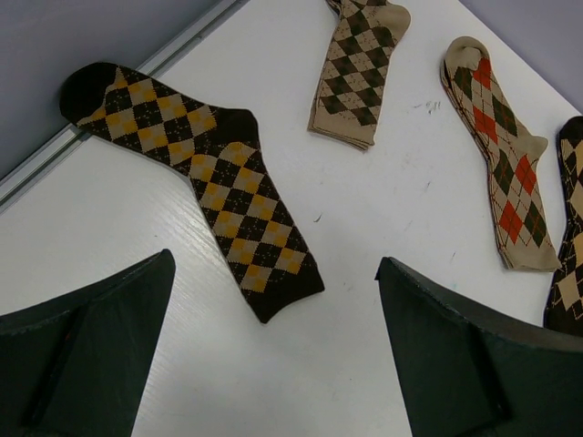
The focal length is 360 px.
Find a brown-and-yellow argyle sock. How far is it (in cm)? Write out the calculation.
Position in the image: (214, 187)
Endpoints: (106, 62), (324, 288)
Size in the image = √((324 − 106)² + (288 − 62)²) = 314 px
Actual size ≈ 31.2 cm
Distance from the camera = focal length × actual size ÷ size in the image = 360 × 31.2 ÷ 314 = 35.8 cm
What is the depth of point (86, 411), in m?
0.09
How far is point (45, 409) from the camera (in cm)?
7.3
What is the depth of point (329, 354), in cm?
35.1
